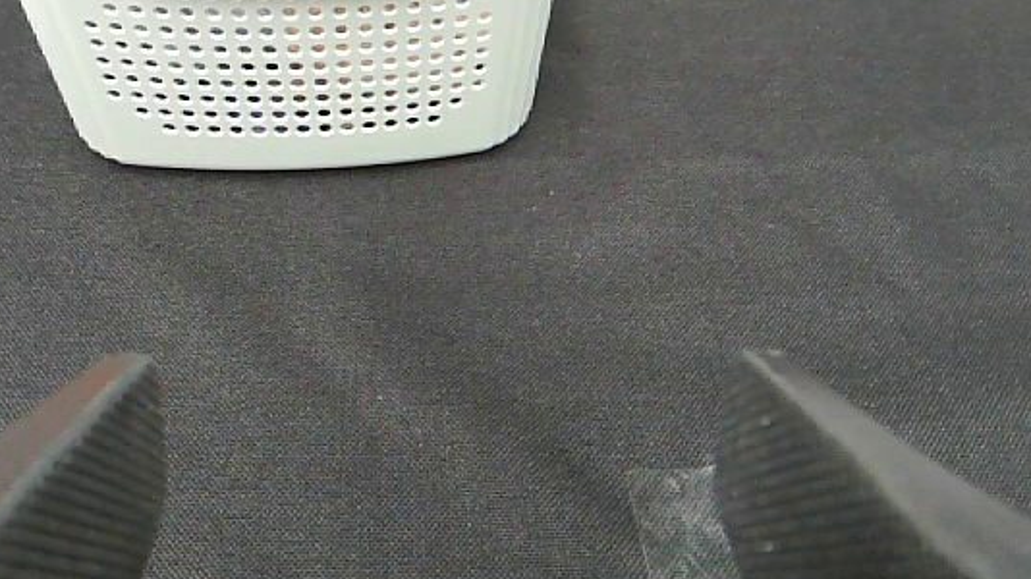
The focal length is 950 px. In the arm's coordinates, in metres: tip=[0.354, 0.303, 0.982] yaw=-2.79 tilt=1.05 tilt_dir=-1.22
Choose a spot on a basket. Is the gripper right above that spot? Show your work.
Basket: pixel (290, 58)
Spot straight below the gripper: below the image
Offset right in the image ≈ -0.062 m
Offset up in the image ≈ 0.244 m
Image right, in the arm's axes = (cos(yaw), sin(yaw)) = (cos(-2.79), sin(-2.79)) = (-0.939, -0.344)
Image up, in the arm's axes = (-sin(yaw), cos(yaw)) = (0.344, -0.939)
Move = offset right × image right + offset up × image up = -0.062 × (-0.939, -0.344) + 0.244 × (0.344, -0.939) = (0.142, -0.208) m
Target = tip + move = (0.354, 0.303) + (0.142, -0.208) = (0.496, 0.095) m
Distance to move = √(0.142² + (-0.208)²) = 0.252 m
Lined up (within 0.02 m)? 0.252 ≥ 0.02, so no
